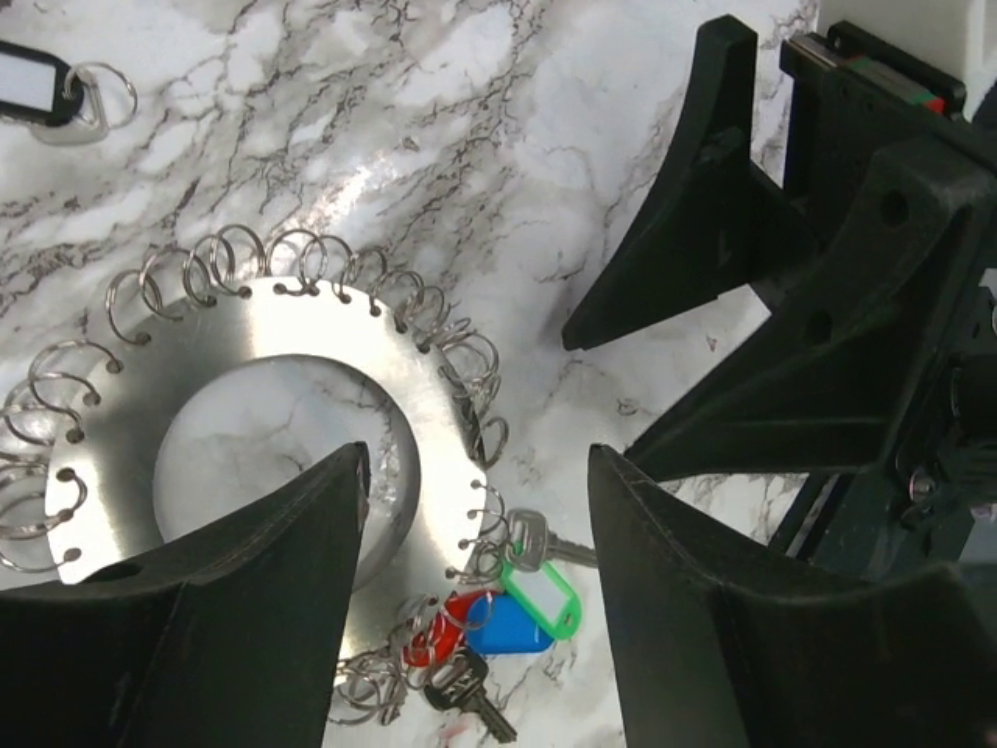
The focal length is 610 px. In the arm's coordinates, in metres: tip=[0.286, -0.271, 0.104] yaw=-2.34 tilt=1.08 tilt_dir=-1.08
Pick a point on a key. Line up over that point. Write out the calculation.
Key: pixel (455, 686)
Going straight down, the gripper lands at: (367, 457)
Error right in the image ≈ 0.036 m
Error up in the image ≈ -0.088 m
Image right, in the arm's axes = (cos(yaw), sin(yaw)) = (cos(-2.34), sin(-2.34)) = (-0.696, -0.718)
Image up, in the arm's axes = (-sin(yaw), cos(yaw)) = (0.718, -0.696)
Move = error right × image right + error up × image up = 0.036 × (-0.696, -0.718) + (-0.088) × (0.718, -0.696) = (-0.088, 0.035) m
New position = tip + move = (0.286, -0.271) + (-0.088, 0.035) = (0.198, -0.236) m
Distance to move = √((-0.088)² + 0.035²) = 0.095 m
Lined up already (within 0.02 m)? 0.095 ≥ 0.02, so no
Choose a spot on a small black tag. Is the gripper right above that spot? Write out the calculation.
Small black tag: pixel (33, 74)
Going straight down, the gripper lands at: (367, 457)
Error right in the image ≈ -0.106 m
Error up in the image ≈ 0.113 m
Image right, in the arm's axes = (cos(yaw), sin(yaw)) = (cos(-2.34), sin(-2.34)) = (-0.696, -0.718)
Image up, in the arm's axes = (-sin(yaw), cos(yaw)) = (0.718, -0.696)
Move = error right × image right + error up × image up = -0.106 × (-0.696, -0.718) + 0.113 × (0.718, -0.696) = (0.155, -0.003) m
New position = tip + move = (0.286, -0.271) + (0.155, -0.003) = (0.441, -0.274) m
Distance to move = √(0.155² + (-0.003)²) = 0.155 m
Lined up (within 0.02 m)? 0.155 ≥ 0.02, so no
